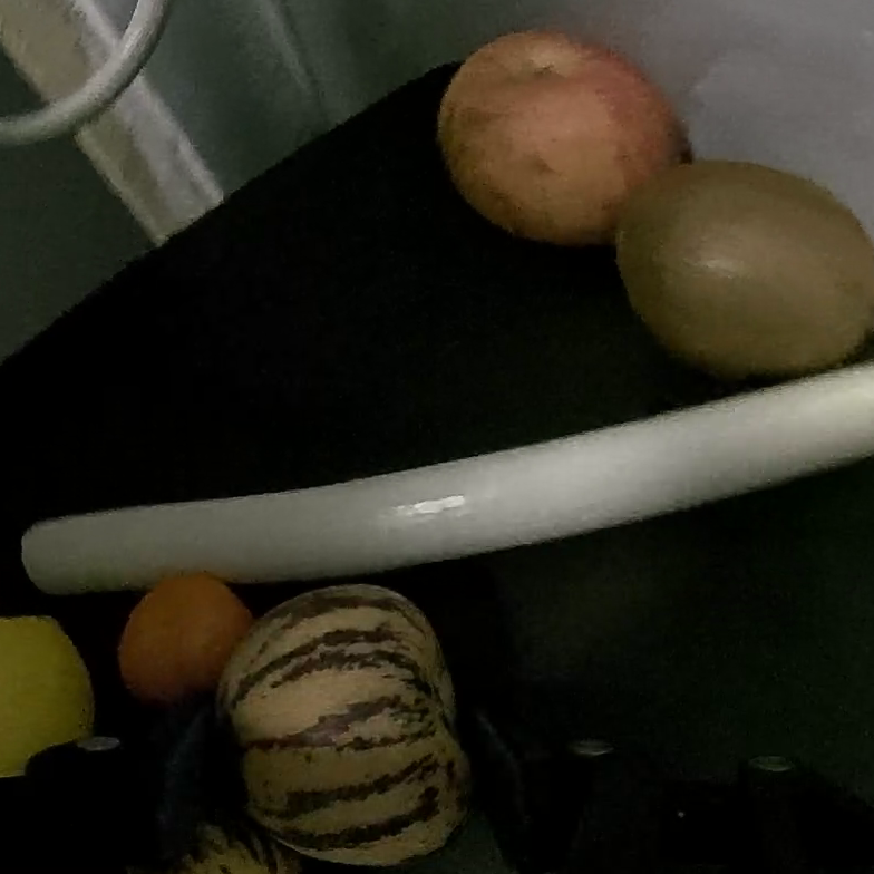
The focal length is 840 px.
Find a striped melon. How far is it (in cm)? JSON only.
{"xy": [338, 691], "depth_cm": 12.2}
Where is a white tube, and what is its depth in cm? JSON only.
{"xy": [754, 440], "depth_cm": 17.9}
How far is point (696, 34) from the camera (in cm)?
17.8
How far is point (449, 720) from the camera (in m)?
0.129
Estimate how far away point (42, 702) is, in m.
0.186
